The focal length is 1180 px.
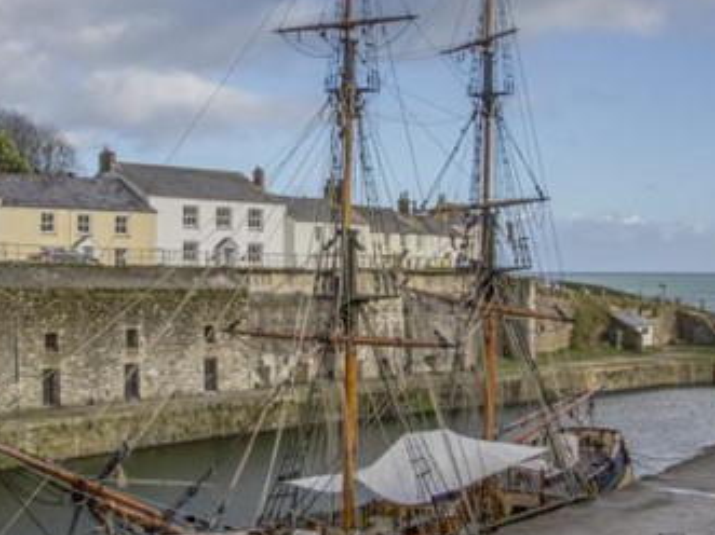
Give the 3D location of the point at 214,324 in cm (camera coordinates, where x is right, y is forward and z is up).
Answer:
(-509, 4200, -204)

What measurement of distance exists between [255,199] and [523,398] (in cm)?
1464

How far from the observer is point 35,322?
36.7m

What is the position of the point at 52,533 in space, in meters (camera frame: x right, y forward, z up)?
(-6.52, 25.28, -5.71)

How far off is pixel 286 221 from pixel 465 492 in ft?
109

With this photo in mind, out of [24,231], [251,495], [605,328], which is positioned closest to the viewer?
[251,495]

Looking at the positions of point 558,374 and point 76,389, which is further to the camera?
point 558,374

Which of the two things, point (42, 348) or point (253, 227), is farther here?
point (253, 227)

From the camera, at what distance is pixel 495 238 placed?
99.3ft

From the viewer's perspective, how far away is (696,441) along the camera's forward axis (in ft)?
136

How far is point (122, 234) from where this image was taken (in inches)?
1833

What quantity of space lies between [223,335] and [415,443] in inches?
793

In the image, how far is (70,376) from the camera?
37408 mm

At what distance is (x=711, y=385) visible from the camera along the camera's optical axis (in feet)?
199

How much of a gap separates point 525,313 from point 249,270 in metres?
14.9

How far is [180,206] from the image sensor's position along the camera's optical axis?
161 feet

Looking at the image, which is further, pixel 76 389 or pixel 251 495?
pixel 76 389

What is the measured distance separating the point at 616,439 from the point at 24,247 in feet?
75.9

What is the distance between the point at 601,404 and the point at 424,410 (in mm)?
10503

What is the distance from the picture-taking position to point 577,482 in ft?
85.7

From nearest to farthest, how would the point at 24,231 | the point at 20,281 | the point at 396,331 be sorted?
the point at 20,281 → the point at 24,231 → the point at 396,331

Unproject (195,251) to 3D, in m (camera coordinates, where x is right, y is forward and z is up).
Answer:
(-6.83, 49.40, 0.68)

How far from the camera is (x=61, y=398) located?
36.8m
